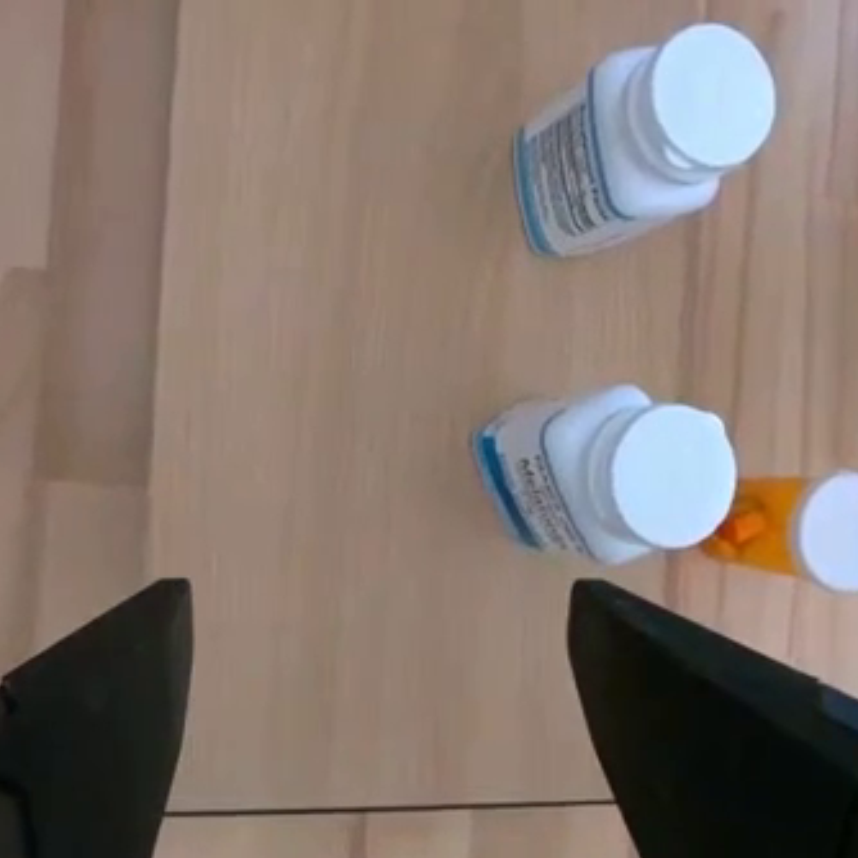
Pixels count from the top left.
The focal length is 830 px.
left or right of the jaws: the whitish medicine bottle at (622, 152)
right

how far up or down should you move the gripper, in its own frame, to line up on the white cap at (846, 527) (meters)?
down by 0.074

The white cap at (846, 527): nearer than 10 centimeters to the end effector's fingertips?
No

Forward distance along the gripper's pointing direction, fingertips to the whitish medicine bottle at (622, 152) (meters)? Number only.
0.163

